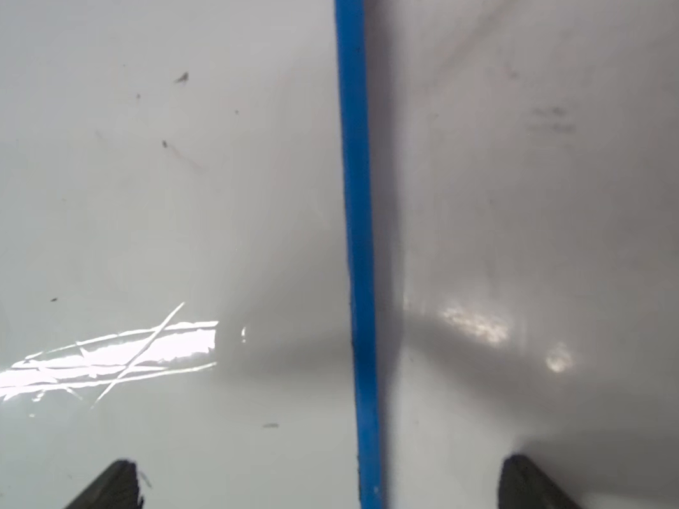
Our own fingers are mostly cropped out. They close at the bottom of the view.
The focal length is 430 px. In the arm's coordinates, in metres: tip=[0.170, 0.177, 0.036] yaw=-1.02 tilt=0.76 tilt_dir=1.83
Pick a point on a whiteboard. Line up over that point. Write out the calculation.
Whiteboard: at (45, 272)
Going straight down, the gripper lands at: (397, 427)
Offset right in the picture ~ -0.088 m
Offset up in the picture ~ 0.036 m
Picture right, in the arm's axes = (cos(yaw), sin(yaw)) = (cos(-1.02), sin(-1.02)) = (0.523, -0.852)
Picture up, in the arm's axes = (-sin(yaw), cos(yaw)) = (0.852, 0.523)
Move = offset right * picture right + offset up * picture up = -0.088 * (0.523, -0.852) + 0.036 * (0.852, 0.523) = (-0.015, 0.094) m
Target = tip + move = (0.170, 0.177) + (-0.015, 0.094) = (0.155, 0.271) m
Distance to move = sqrt((-0.015)**2 + 0.094**2) = 0.095 m
Lined up before the move (within 0.02 m)? 0.095 >= 0.02, so no
